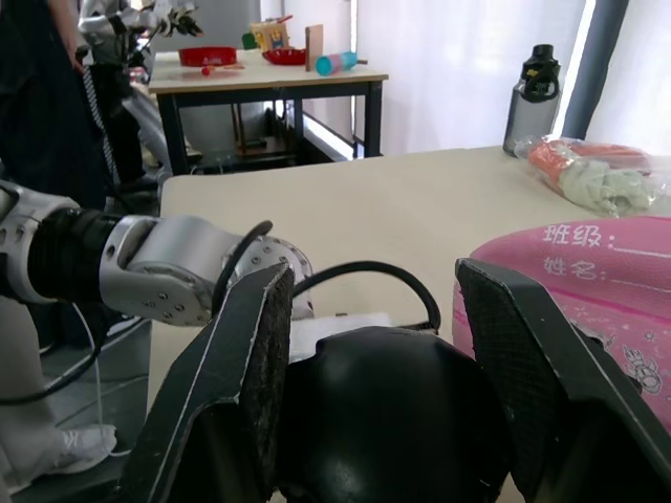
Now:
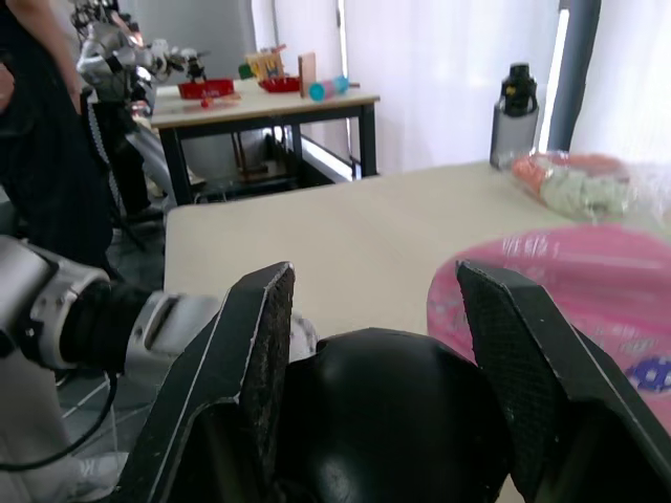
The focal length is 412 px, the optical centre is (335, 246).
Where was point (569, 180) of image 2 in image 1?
[591, 171]
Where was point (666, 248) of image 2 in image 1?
out of view
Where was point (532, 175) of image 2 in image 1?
[550, 163]
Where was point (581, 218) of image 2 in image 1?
[600, 210]
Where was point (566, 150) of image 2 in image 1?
[583, 139]
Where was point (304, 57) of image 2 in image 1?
[312, 28]
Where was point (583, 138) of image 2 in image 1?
[601, 128]
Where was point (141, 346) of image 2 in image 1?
moved
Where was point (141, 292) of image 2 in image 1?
moved
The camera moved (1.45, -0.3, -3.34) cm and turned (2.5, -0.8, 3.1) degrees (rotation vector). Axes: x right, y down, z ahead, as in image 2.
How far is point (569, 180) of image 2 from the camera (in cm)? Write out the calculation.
Same point in image 1: (591, 171)
Lens distortion: small
Corrected for the turn = (591, 171) rotated by (-2.5, 0.8, -3.1) degrees = (593, 175)
Disparity in x = 593 - 569 = 24 px
Pixels from centre = 593 - 335 = 258 px
Depth = (focal length * move right - pixels from centre * move ahead) / disparity = (412 * 1.45 - 258 * (-3.34)) / 24 = (597.4 - (-861.72)) / 24 = 1459.12 / 24 = 60.8 cm
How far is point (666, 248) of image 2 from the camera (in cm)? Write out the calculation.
Same point in image 1: out of view, so can't triangulate
Depth ≈ 23.1 cm
